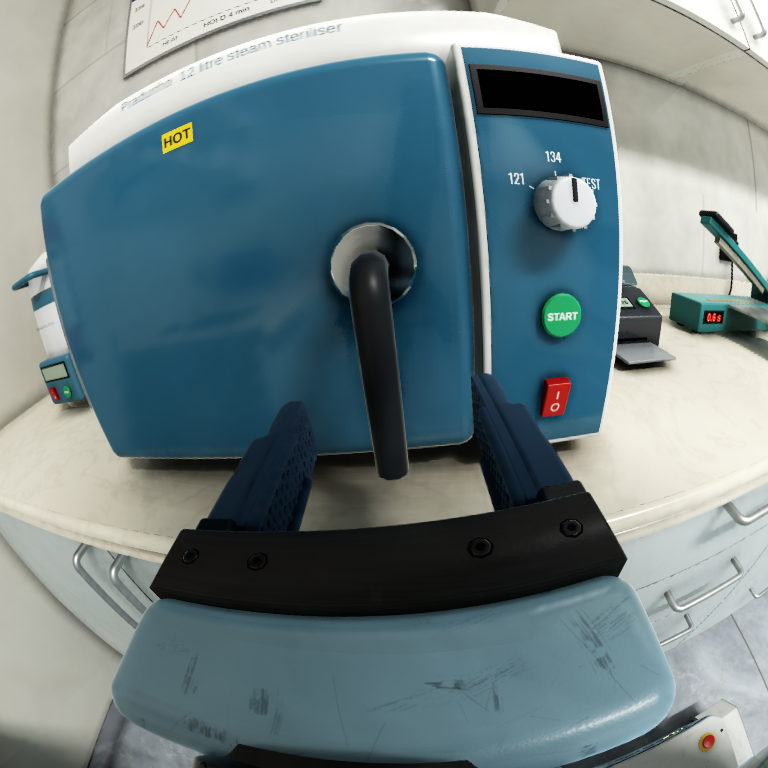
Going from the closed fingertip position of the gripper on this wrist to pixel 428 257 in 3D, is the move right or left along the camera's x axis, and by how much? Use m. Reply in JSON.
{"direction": "right", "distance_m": 0.022}

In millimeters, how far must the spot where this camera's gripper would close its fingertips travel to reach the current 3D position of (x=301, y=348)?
83

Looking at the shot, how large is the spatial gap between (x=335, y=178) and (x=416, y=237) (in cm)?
5.6

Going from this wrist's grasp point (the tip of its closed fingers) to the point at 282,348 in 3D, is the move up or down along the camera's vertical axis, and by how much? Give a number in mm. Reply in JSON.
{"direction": "up", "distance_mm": 36}

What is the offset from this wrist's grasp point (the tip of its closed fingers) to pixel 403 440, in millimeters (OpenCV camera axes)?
(7, 15, 20)

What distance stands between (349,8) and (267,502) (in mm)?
873

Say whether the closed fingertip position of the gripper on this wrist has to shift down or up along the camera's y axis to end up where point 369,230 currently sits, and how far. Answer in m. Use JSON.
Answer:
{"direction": "up", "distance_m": 0.094}

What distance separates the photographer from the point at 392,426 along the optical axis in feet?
0.54

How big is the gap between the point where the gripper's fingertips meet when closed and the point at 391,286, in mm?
72

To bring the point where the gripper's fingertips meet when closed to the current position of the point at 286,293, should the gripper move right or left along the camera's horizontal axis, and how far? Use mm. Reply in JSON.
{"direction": "left", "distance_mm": 60}

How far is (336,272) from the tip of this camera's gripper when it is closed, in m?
0.08

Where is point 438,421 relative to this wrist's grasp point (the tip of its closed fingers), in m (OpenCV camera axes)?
(0.033, 0.011, 0.072)

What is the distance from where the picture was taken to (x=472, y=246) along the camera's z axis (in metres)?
0.19

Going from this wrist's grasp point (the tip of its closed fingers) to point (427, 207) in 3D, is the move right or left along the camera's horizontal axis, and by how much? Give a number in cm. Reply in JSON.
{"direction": "right", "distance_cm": 2.1}

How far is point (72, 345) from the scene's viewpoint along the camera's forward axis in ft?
0.68

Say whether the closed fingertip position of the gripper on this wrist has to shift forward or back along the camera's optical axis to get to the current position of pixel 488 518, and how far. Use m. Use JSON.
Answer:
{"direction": "back", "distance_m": 0.092}

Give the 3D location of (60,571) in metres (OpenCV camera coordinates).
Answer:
(-0.597, 0.346, 0.363)

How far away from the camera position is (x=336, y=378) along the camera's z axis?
0.21 meters

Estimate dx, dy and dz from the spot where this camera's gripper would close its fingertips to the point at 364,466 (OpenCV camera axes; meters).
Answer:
(-0.018, 0.052, 0.119)

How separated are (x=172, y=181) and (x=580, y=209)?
237mm
